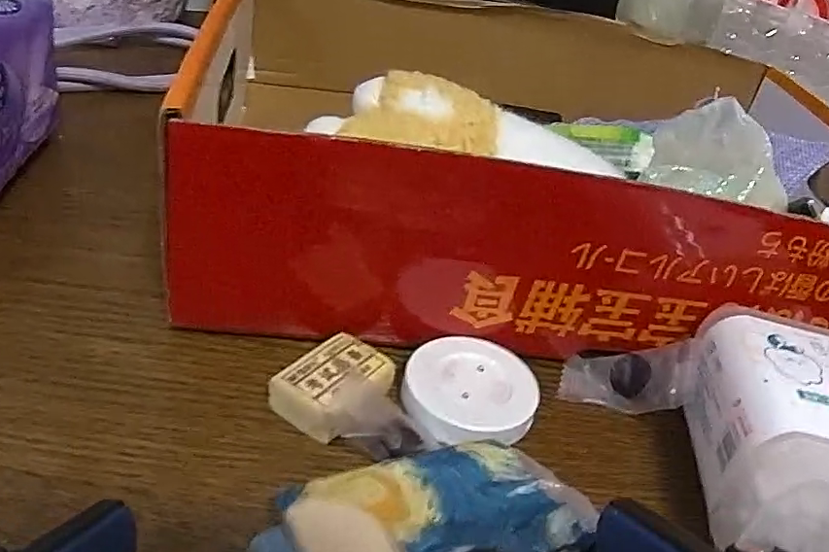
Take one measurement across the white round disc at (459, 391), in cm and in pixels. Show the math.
Real size ~ 4.3 cm
Endpoints: (399, 393), (538, 389)
Apparent size = sqrt((538 - 399)**2 + (393 - 389)**2) = 139 px
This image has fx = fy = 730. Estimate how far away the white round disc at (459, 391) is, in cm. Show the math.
Distance = focal length * real size / apparent size = 730 * 4.3 / 139 = 22.6 cm
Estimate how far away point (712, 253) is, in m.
0.211
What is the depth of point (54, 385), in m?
0.202
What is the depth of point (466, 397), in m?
0.210
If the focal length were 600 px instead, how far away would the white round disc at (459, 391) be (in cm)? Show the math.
Distance = focal length * real size / apparent size = 600 * 4.3 / 139 = 18.6 cm
